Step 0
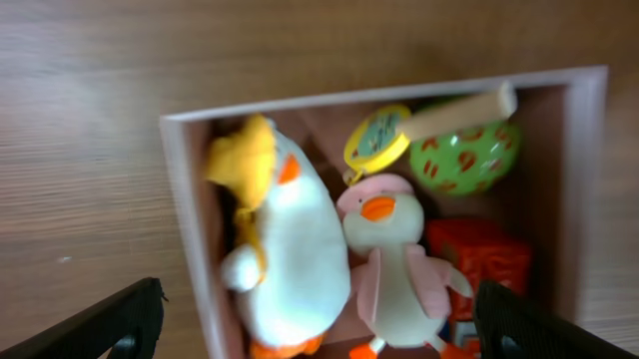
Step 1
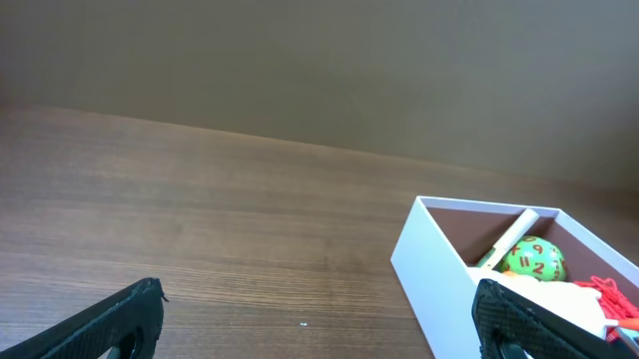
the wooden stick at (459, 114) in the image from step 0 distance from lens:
15.9 cm
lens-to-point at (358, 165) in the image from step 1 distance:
59.0 cm
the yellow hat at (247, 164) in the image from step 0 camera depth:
17.2 cm
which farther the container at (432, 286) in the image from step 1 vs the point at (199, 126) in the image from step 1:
the point at (199, 126) in the image from step 1
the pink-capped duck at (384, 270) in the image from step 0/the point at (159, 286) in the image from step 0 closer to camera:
the point at (159, 286) in the image from step 0
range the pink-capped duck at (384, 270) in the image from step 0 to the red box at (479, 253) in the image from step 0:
5.5 cm
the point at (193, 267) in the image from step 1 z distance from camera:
31.4 cm
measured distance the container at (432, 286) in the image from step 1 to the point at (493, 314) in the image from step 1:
22.3 cm
